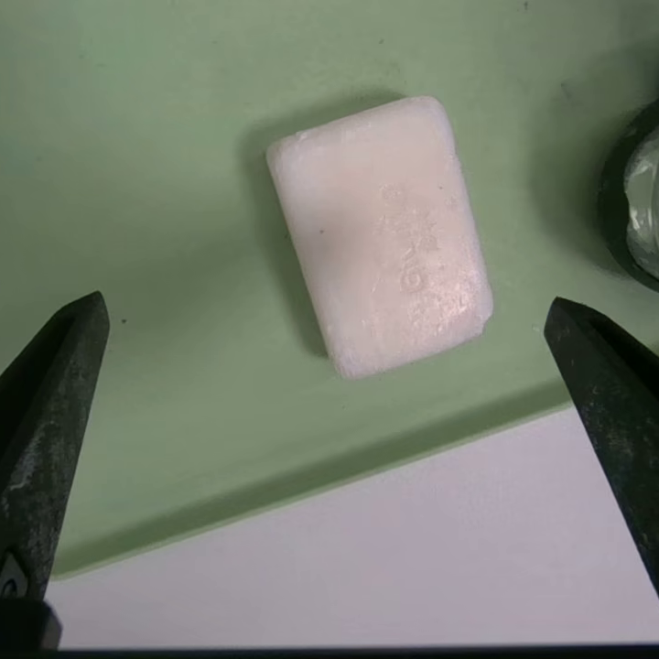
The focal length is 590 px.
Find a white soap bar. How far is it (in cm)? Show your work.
Location: (378, 233)
Opposite edges: (349, 115), (426, 356)
Size in pixels = √((426 - 349)² + (356 - 115)²) = 253 px
Actual size ≈ 8.4 cm
Depth = focal length · actual size / size in pixels = 590 · 8.4 / 253 = 19.6 cm
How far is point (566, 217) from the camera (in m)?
0.224
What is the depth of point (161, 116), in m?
0.208
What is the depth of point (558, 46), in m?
0.211
